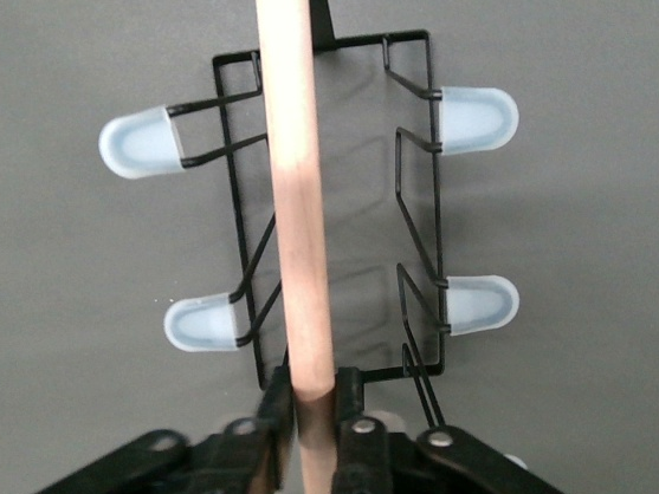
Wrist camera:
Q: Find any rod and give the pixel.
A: column 295, row 189
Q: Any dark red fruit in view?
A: No
